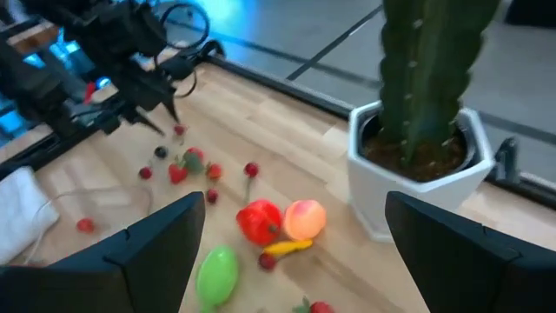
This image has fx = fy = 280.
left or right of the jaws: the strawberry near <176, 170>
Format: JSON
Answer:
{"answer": "left"}
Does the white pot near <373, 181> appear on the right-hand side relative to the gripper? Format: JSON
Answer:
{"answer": true}
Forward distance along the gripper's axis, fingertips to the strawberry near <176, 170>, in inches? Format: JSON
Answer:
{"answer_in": 13.8}
